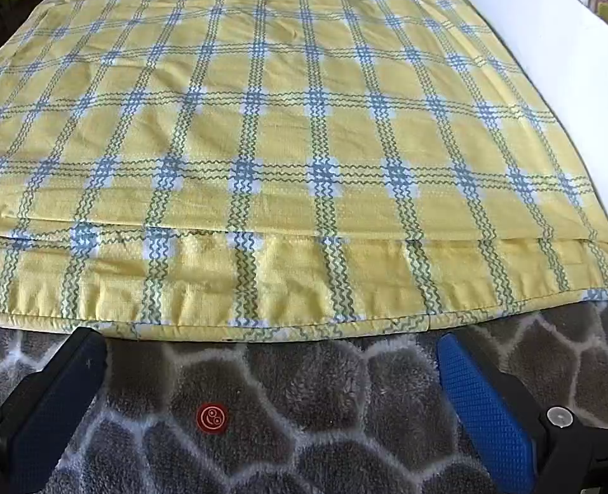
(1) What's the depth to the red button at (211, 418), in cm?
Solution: 10 cm
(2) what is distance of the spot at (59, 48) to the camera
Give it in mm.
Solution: 191 mm
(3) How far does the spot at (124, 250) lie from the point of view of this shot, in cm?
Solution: 12 cm
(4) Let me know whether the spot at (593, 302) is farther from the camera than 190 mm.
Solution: No
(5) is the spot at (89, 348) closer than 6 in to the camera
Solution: Yes
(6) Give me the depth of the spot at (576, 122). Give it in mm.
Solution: 160 mm
